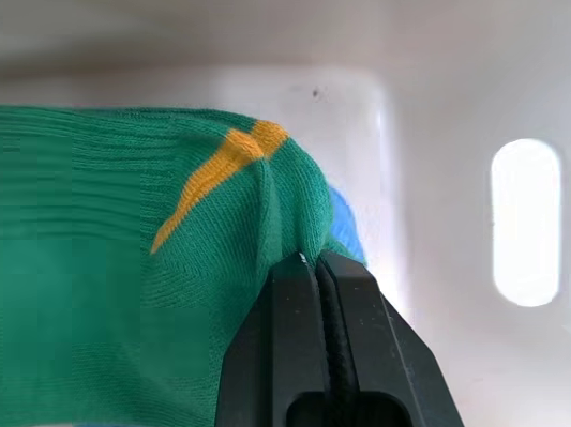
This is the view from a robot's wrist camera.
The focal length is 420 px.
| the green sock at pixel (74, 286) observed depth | 12.4cm |
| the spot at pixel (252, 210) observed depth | 9.8cm |
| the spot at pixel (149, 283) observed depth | 11.1cm |
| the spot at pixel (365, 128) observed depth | 16.9cm |
